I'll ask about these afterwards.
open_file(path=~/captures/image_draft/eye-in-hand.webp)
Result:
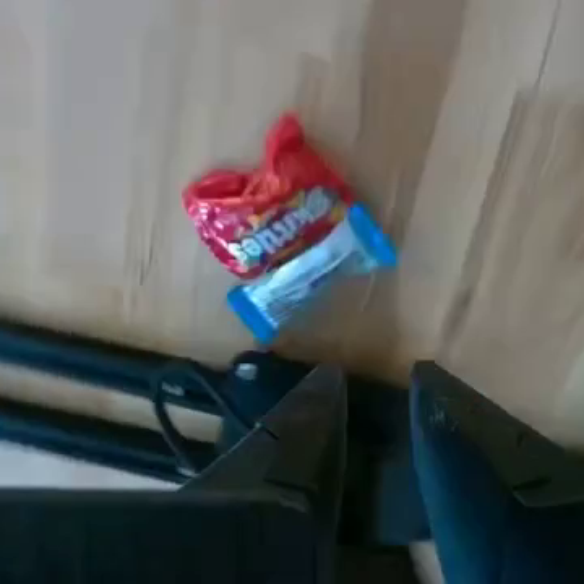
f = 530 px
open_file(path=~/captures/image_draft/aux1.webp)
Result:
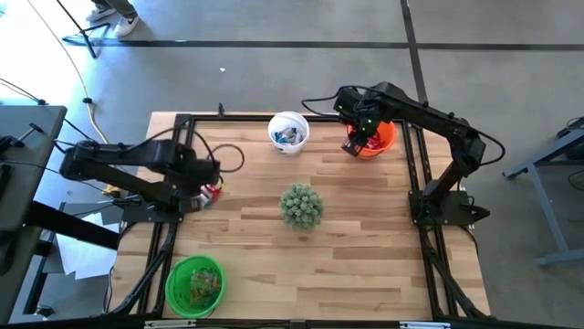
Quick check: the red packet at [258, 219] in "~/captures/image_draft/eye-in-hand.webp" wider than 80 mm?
No.

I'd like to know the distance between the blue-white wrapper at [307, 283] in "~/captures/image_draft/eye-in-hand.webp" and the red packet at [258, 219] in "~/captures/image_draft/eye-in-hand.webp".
Approximately 39 mm.

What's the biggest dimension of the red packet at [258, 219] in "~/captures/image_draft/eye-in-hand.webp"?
Approximately 72 mm.

